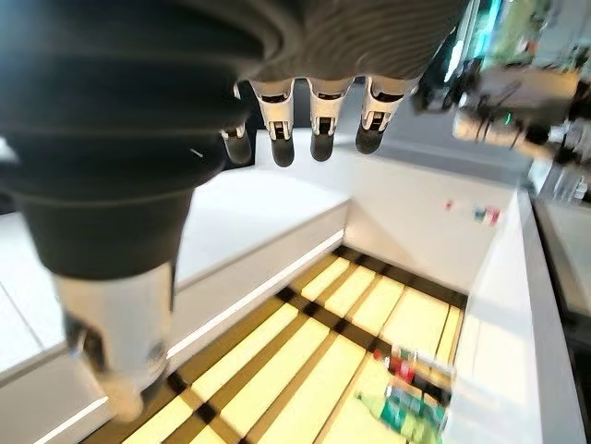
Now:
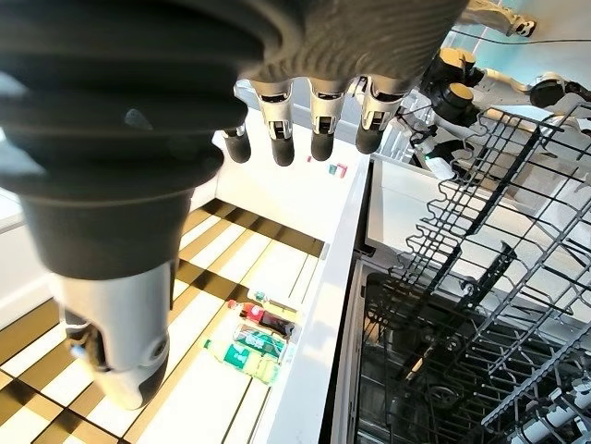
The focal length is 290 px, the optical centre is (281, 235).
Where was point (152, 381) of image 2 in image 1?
on the gripper
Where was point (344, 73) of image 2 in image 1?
on the gripper
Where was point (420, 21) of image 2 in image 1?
on the gripper
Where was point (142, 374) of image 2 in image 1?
on the gripper
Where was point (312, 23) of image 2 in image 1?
on the gripper
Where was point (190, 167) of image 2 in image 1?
on the gripper
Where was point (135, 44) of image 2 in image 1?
on the gripper
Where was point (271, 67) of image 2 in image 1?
on the gripper
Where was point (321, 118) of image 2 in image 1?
on the gripper
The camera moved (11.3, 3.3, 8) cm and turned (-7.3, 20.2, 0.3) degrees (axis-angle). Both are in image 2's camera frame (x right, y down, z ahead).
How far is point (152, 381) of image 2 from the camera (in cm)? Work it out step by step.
Match in image 1: it moves with the camera, so can't triangulate
Depth by eye ≈ 8.4 cm
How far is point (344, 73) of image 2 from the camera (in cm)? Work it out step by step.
Match in image 1: it moves with the camera, so can't triangulate
Depth by eye ≈ 8.8 cm
